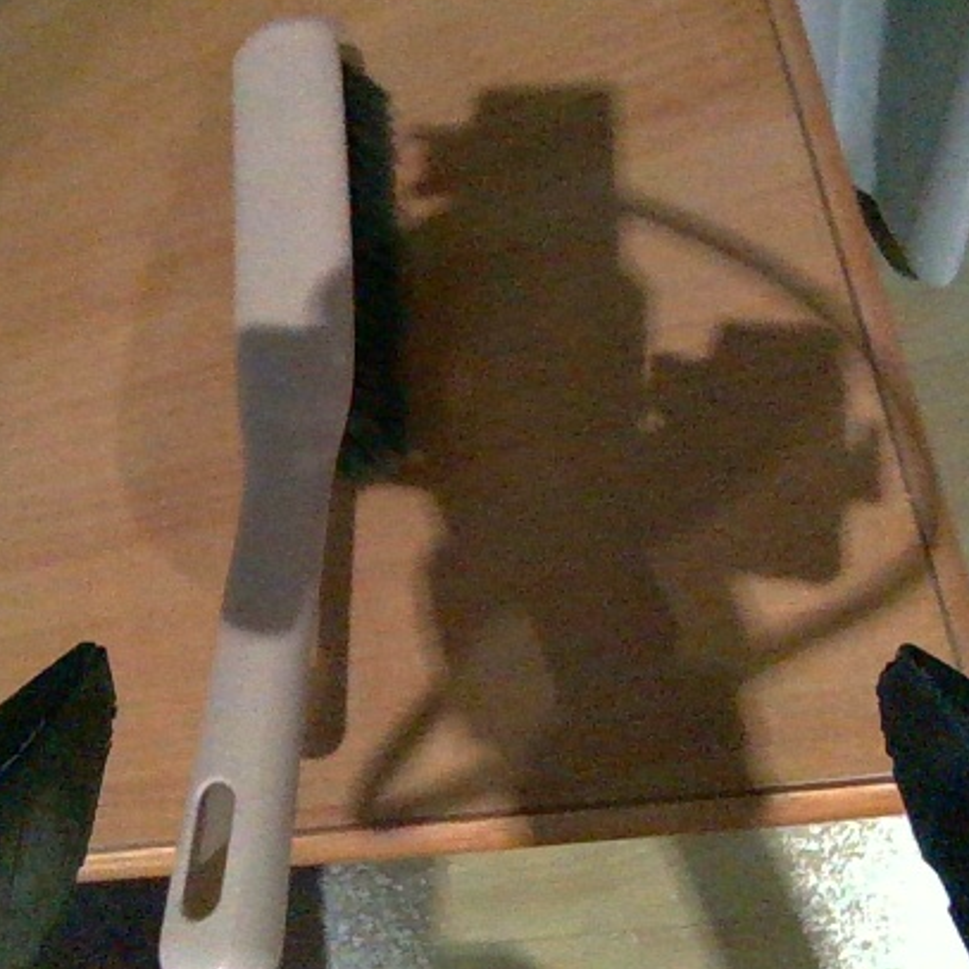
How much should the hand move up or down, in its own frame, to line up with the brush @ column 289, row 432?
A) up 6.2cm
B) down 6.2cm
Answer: B
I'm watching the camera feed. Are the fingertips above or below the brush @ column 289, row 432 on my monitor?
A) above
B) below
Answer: B
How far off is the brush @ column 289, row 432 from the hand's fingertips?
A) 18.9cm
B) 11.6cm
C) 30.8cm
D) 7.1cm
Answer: A
